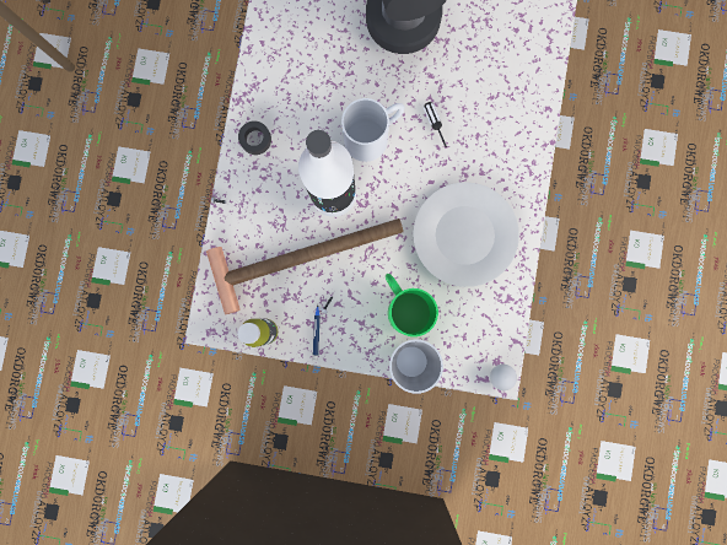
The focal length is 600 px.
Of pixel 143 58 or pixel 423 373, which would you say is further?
pixel 143 58

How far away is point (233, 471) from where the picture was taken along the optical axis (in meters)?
1.523

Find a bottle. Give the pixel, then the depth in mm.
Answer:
(328, 174), 798 mm

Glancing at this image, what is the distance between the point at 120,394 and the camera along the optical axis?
1641mm

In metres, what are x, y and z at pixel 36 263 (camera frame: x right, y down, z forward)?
(-0.912, -0.026, 1.673)

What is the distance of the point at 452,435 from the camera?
162.1 centimetres

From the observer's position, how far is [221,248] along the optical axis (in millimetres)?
1002

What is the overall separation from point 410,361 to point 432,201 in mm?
268

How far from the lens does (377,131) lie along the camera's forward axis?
3.366ft

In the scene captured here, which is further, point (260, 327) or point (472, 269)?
point (472, 269)

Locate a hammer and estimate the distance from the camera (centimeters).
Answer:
[289,259], 98.9 centimeters

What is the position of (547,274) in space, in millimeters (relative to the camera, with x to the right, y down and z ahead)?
(504, 5, 1654)

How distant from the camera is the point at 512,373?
956 mm

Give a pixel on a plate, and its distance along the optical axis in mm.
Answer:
[466,235], 1010 mm

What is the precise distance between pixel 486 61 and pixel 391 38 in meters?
0.171

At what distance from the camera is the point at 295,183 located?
1.025 meters

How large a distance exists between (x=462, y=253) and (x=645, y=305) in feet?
2.902

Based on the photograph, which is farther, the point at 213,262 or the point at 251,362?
the point at 251,362

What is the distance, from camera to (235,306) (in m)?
0.986

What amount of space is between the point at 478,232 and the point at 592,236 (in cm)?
78.5
